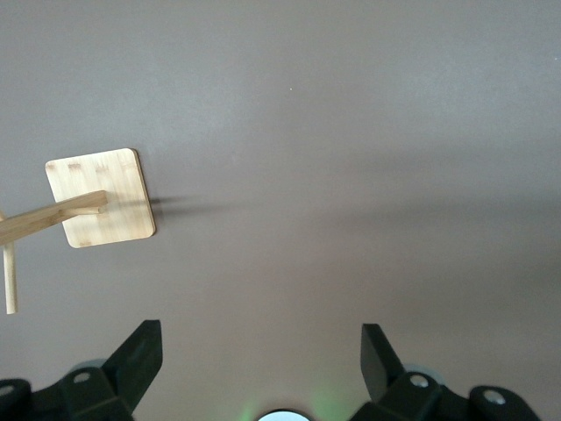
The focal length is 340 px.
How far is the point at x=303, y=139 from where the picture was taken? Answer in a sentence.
It's about 58.1 cm away.
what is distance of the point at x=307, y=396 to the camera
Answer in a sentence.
It's 69.9 cm away.
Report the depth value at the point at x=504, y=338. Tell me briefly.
Roughly 66.6 cm.
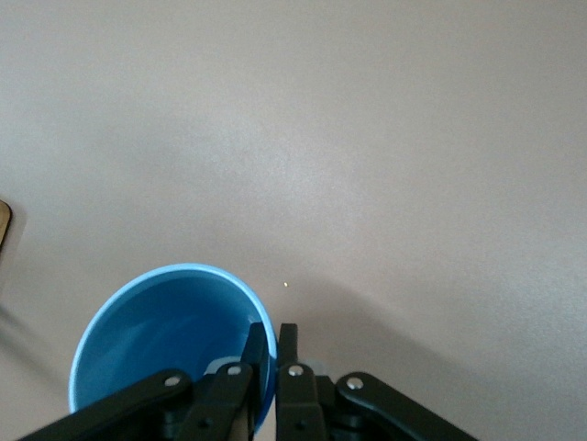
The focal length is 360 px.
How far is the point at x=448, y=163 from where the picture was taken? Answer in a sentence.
It's about 24.2 cm away.
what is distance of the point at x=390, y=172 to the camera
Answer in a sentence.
It's 25.2 cm away.
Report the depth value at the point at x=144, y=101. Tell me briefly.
Roughly 30.6 cm.
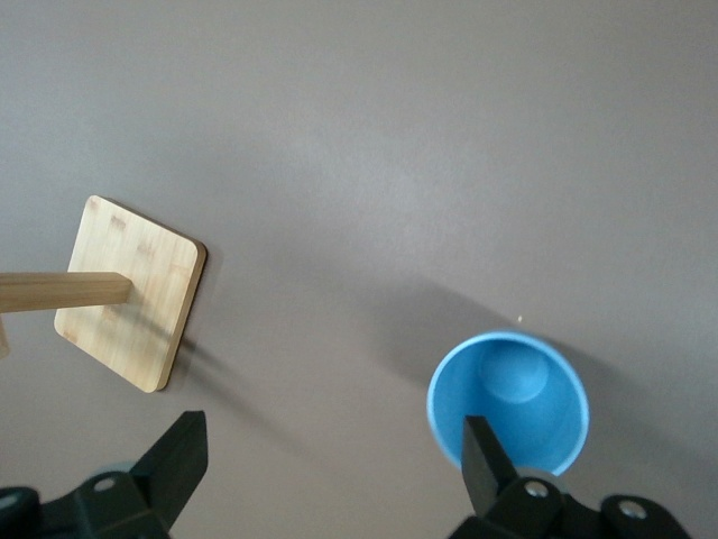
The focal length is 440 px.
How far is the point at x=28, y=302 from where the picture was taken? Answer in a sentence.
It's about 33.8 cm away.
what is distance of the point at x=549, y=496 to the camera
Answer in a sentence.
It's 10.1 cm away.
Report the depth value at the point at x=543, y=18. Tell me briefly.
Roughly 30.7 cm.
